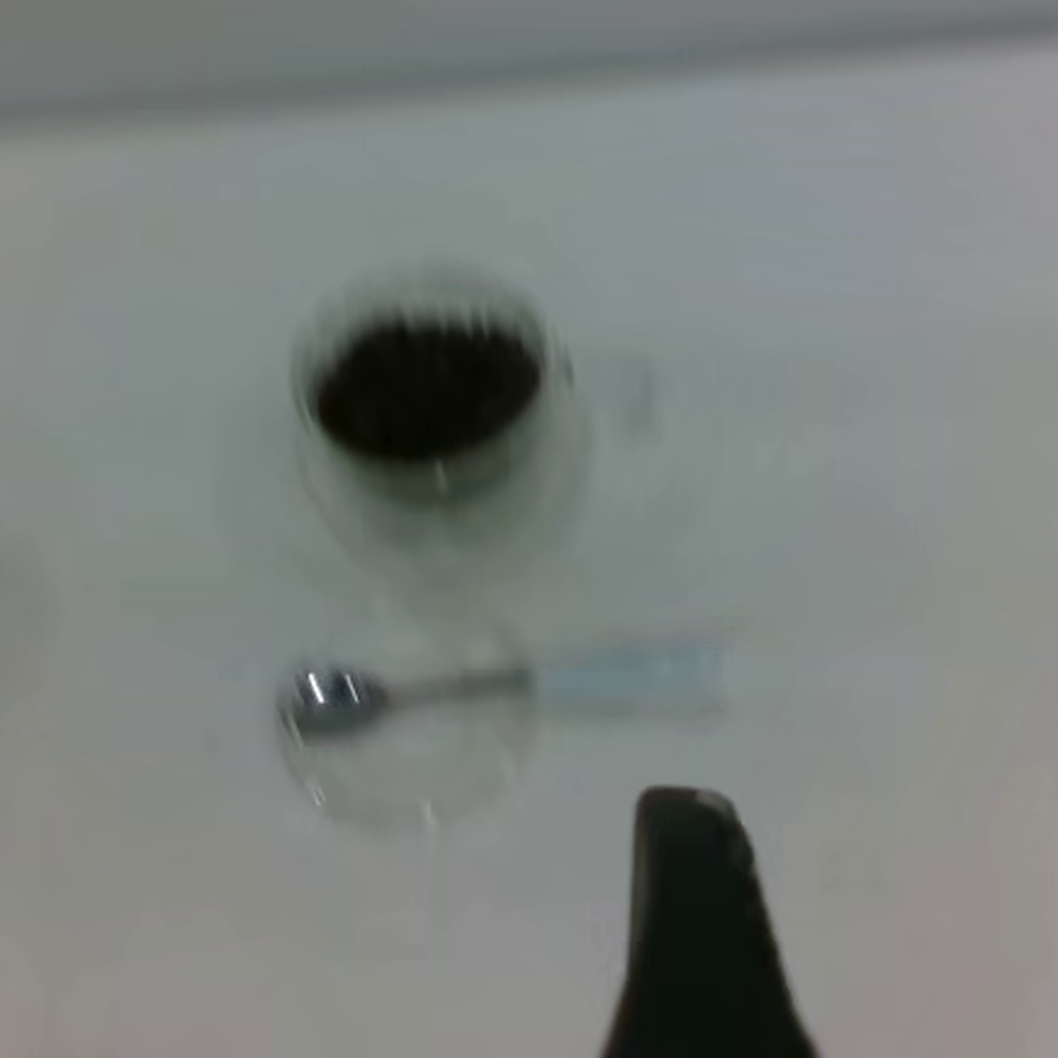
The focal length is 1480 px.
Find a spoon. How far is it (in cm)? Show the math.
Location: (329, 699)
Opposite edges: (280, 703), (712, 677)
Size in the image = sqrt((712 - 280)^2 + (703 - 677)^2) = 433 px
Real size: about 14.6 cm
Distance from the camera = focal length * real size / size in the image = 1480 * 14.6 / 433 = 49.9 cm
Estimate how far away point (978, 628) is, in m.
0.49
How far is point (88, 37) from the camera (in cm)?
64.5
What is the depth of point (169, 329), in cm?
60.5
